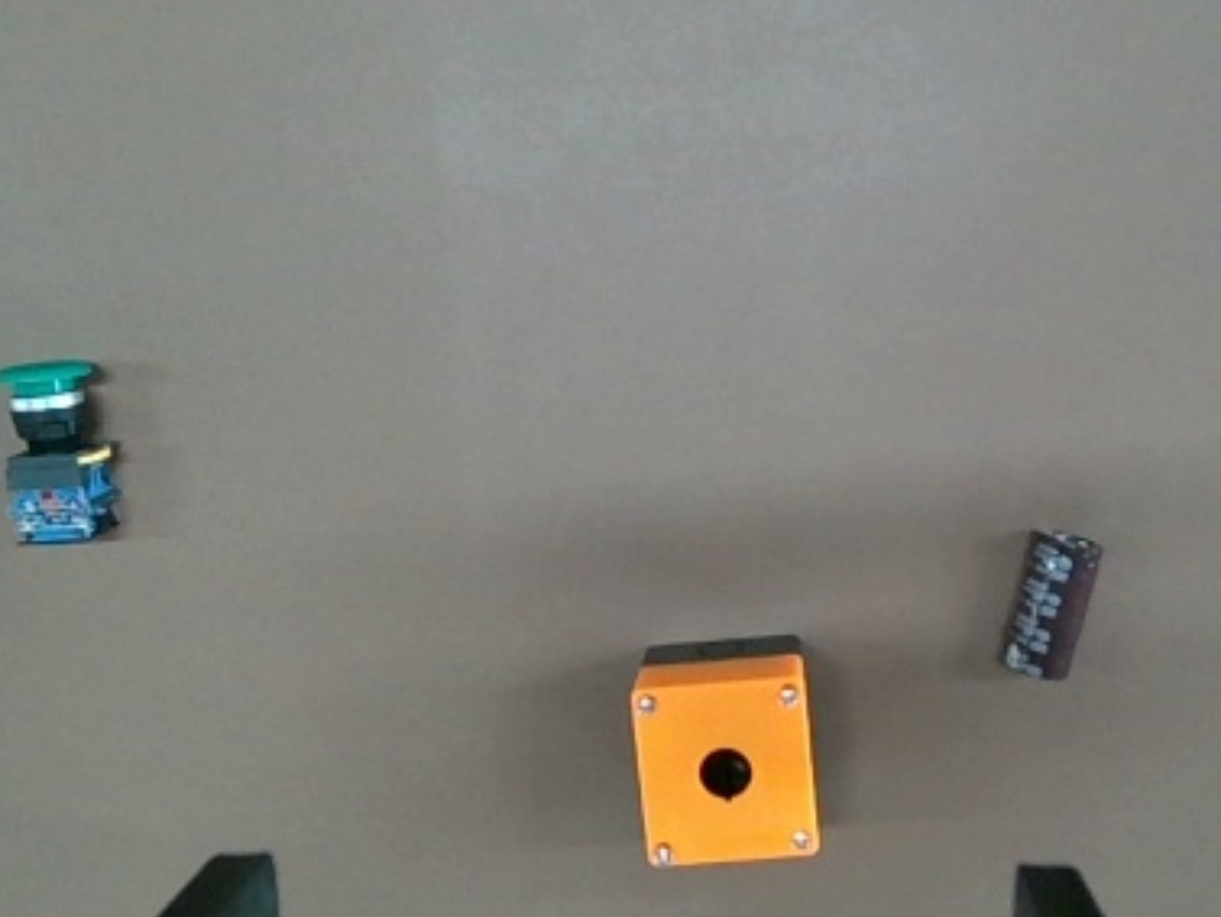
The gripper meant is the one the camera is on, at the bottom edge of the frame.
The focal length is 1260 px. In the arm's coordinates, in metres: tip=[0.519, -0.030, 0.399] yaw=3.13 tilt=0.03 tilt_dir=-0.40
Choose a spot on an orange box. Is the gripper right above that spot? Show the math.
Orange box: pixel (720, 711)
Going straight down, the gripper lands at: (735, 479)
Error right in the picture ~ -0.006 m
Error up in the picture ~ -0.089 m
Picture right, in the arm's axes = (cos(yaw), sin(yaw)) = (cos(3.13), sin(3.13)) = (-1.000, 0.012)
Picture up, in the arm's axes = (-sin(yaw), cos(yaw)) = (-0.012, -1.000)
Move = error right * picture right + error up * picture up = -0.006 * (-1.000, 0.012) + (-0.089) * (-0.012, -1.000) = (0.007, 0.089) m
Target = tip + move = (0.519, -0.030) + (0.007, 0.089) = (0.526, 0.059) m
Distance to move = sqrt(0.007**2 + 0.089**2) = 0.089 m
Lined up (within 0.02 m)? 0.089 >= 0.02, so no
